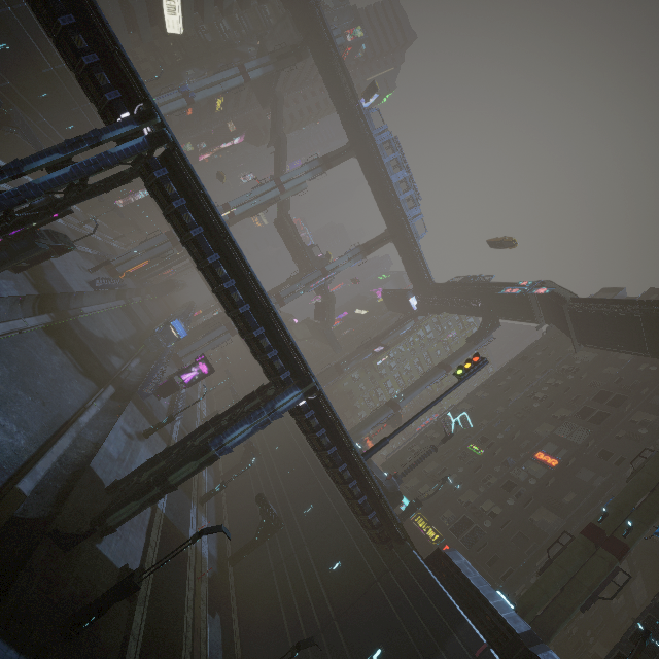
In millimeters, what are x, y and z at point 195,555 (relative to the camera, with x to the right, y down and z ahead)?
(-8953, 15058, 21953)

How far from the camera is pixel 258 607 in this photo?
22.3 metres

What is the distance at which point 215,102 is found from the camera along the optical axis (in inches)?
2525

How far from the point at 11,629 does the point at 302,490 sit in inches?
886

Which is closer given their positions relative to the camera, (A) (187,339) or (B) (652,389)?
(B) (652,389)

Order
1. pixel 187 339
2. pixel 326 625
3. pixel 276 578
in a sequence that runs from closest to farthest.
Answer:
pixel 326 625 < pixel 276 578 < pixel 187 339

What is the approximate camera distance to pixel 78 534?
12953 millimetres

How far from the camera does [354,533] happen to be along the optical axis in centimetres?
2347

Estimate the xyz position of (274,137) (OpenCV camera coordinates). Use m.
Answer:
(-10.52, -36.66, 62.91)

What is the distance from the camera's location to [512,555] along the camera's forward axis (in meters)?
27.9

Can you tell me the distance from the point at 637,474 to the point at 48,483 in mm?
34775

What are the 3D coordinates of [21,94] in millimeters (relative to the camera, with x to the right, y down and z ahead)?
(-24715, -18856, 26406)

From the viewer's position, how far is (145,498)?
50.9ft

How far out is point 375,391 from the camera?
7569cm

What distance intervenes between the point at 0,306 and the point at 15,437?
8866mm

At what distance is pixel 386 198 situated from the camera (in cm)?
5306

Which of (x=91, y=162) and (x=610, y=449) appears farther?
(x=610, y=449)

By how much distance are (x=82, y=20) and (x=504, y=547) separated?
42522 millimetres

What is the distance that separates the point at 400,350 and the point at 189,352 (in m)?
44.7

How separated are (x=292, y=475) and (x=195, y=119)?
7164 cm

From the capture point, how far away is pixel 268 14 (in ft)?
193

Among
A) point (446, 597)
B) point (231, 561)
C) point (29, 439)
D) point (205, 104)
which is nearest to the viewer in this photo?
point (29, 439)

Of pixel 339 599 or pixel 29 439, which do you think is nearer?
pixel 29 439
